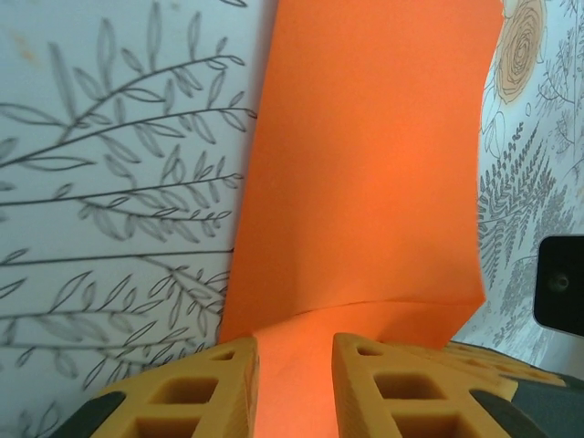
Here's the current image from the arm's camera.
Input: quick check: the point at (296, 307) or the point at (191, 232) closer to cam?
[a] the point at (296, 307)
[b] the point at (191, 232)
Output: [b] the point at (191, 232)
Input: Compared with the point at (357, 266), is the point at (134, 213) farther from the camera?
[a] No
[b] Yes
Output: [a] No
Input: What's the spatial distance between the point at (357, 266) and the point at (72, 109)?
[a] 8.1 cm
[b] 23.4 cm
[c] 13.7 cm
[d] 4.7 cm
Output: [a] 8.1 cm
